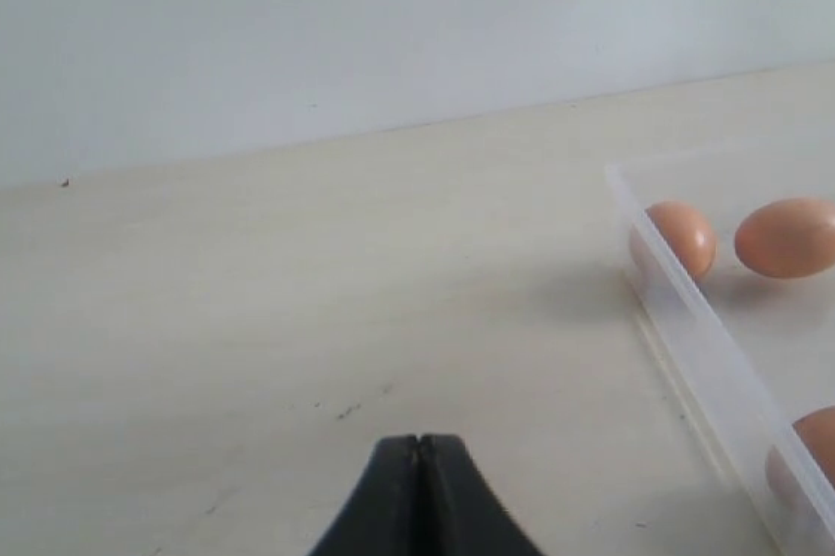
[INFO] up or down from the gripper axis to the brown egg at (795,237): Down.
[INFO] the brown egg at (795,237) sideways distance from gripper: Right: 20 cm.
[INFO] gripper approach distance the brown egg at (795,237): 26 cm.
